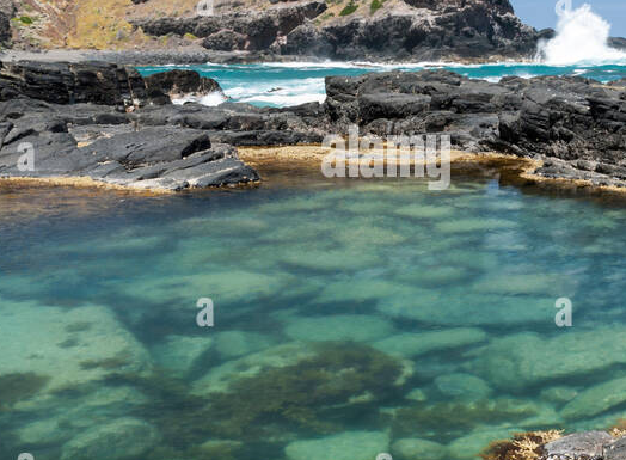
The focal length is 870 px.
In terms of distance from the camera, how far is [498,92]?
44091 millimetres

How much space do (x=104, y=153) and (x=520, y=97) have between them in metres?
20.3

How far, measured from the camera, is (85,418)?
44.9 feet

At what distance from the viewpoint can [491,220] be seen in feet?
85.7

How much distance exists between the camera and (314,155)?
38.6 metres

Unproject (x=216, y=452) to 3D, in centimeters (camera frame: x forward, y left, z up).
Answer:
(1245, 132, -312)

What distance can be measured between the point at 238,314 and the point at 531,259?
26.0 ft

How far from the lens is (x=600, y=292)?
18.9 m

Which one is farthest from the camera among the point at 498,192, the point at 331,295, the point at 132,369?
the point at 498,192

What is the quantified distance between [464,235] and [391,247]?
8.06ft

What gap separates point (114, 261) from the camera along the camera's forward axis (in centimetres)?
2221

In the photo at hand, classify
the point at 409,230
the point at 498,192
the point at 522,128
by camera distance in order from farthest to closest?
the point at 522,128
the point at 498,192
the point at 409,230

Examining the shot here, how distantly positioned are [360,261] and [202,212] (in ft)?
24.6

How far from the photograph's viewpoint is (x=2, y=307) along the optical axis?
18660 millimetres

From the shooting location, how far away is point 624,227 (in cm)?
2448

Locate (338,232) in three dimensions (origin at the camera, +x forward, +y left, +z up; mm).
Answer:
(25077, -786, -61)

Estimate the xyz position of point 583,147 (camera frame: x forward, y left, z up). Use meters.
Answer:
(33.65, -10.76, 3.27)

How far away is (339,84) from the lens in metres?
46.7

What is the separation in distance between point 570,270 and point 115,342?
10.7 metres

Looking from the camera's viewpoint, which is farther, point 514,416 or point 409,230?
point 409,230

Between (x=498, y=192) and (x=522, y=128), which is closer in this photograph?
(x=498, y=192)

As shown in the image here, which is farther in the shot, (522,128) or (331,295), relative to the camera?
(522,128)

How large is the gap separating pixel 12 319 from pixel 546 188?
19535 mm
